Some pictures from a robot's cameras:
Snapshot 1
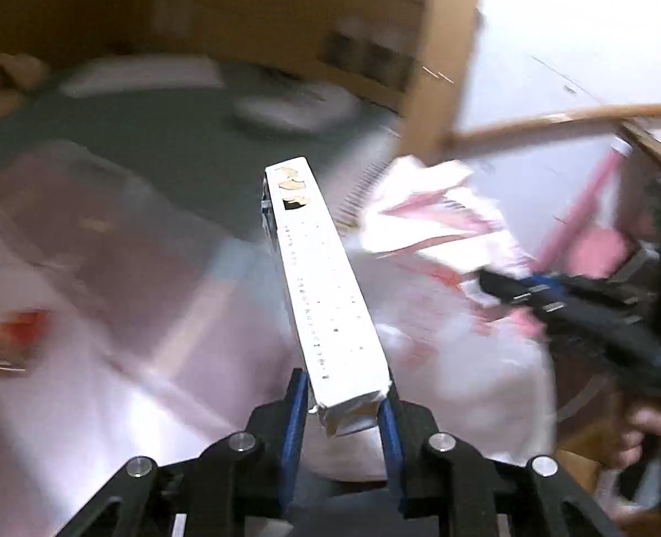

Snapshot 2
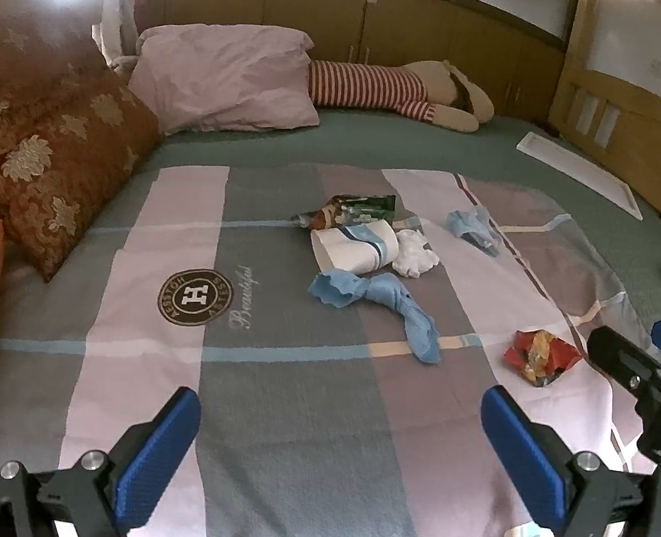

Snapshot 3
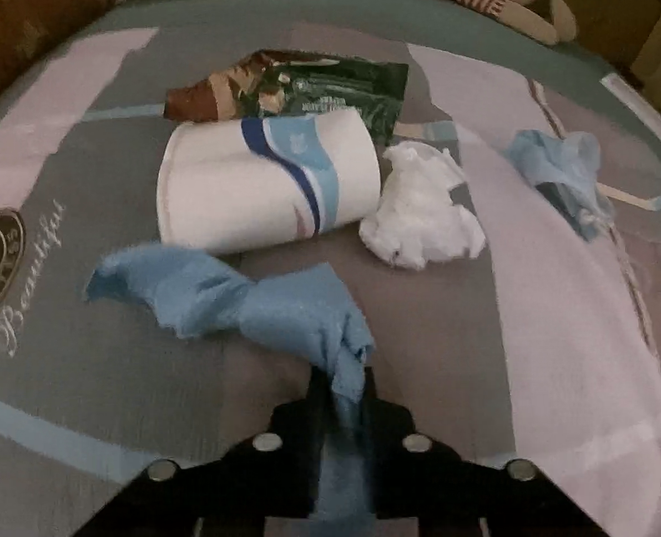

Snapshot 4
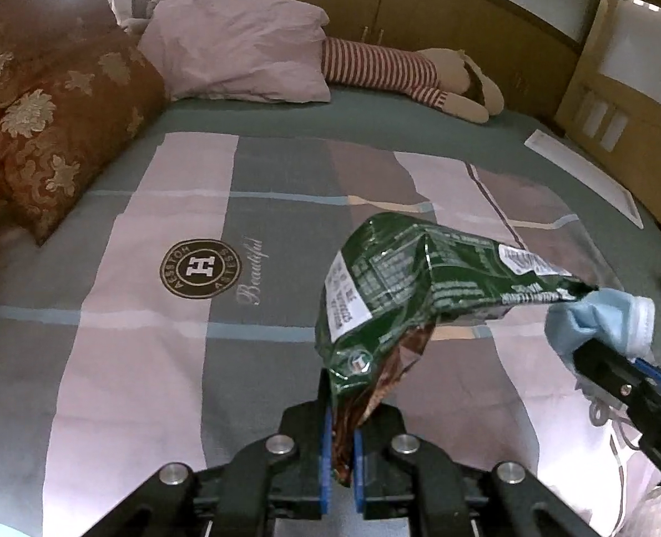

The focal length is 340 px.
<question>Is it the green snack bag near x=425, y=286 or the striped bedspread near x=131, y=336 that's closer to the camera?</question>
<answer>the green snack bag</answer>
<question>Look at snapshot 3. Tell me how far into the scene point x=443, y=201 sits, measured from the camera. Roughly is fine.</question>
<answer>15 centimetres</answer>
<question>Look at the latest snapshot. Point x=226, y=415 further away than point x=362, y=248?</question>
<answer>yes</answer>
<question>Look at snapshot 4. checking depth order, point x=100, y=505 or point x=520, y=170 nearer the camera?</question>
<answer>point x=100, y=505</answer>
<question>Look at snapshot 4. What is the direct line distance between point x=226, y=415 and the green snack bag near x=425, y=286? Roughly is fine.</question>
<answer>20 centimetres</answer>
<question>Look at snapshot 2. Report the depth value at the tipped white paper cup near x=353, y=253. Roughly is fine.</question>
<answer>36 centimetres</answer>
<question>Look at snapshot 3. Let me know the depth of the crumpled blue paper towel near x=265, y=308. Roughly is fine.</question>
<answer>11 centimetres</answer>
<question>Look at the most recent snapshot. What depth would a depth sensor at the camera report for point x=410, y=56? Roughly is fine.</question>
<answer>92 centimetres</answer>
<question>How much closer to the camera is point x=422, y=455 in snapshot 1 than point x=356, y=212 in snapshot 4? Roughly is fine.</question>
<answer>36 centimetres</answer>
